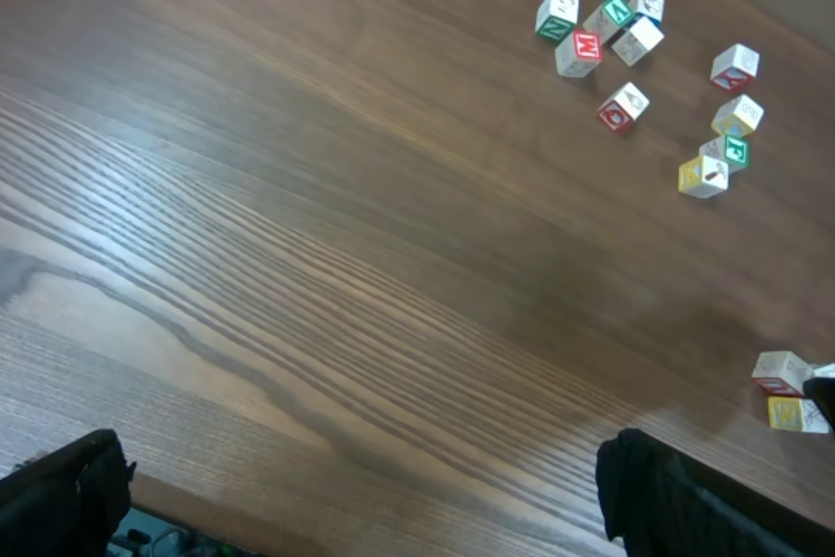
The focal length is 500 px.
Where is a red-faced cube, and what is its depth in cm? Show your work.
Position in the image: (580, 47)
Opposite edges: (555, 54), (602, 54)
Apparent size = 602 - 555 = 47 px
True size: about 4.3 cm
Depth = focal length * true size / apparent size = 500 * 4.3 / 47 = 45.7 cm
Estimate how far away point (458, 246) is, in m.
0.447
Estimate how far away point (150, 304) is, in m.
0.386
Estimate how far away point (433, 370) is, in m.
0.421
